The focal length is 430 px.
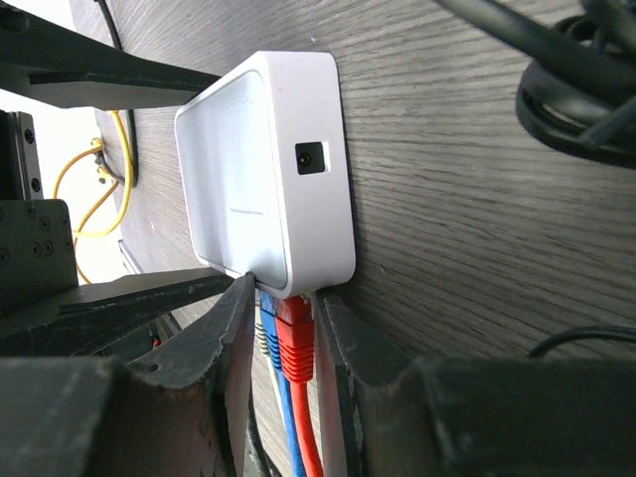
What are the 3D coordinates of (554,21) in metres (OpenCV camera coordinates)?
(0.039, -0.036, 0.072)

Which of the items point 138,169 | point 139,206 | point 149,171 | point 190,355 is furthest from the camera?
point 139,206

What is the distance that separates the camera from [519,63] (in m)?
0.079

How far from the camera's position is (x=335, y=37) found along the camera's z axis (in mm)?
120

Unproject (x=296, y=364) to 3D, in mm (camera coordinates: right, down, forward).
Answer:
(-7, 43, 146)

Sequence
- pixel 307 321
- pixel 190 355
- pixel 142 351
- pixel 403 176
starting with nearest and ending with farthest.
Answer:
pixel 190 355 < pixel 403 176 < pixel 307 321 < pixel 142 351

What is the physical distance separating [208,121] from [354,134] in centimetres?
5.9

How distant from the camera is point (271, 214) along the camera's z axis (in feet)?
0.399

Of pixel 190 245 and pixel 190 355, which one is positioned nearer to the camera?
pixel 190 355

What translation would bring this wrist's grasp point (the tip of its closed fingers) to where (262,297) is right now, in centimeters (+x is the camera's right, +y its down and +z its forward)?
(-0.8, 0.4, 0.3)

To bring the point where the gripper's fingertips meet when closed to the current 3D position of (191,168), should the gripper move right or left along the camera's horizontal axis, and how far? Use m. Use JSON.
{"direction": "left", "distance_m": 0.042}

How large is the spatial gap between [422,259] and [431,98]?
39 millimetres

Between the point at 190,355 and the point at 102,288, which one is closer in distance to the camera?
the point at 190,355

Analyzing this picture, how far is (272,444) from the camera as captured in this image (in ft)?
0.807

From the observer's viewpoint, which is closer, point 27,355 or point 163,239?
point 27,355

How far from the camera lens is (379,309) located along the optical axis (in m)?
0.131

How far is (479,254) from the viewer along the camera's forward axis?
0.313 feet

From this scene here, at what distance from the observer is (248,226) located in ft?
0.447

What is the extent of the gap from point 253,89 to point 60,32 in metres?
0.068

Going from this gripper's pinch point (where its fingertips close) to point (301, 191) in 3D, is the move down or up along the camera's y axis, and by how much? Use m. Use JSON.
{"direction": "up", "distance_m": 0.030}

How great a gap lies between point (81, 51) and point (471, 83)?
12.0 centimetres

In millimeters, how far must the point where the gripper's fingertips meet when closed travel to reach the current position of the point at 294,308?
11

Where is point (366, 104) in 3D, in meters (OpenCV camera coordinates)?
(0.013, -0.036, 0.116)

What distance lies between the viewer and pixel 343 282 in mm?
133

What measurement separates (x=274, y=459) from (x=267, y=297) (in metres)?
0.148

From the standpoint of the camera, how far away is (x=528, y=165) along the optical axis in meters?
0.081
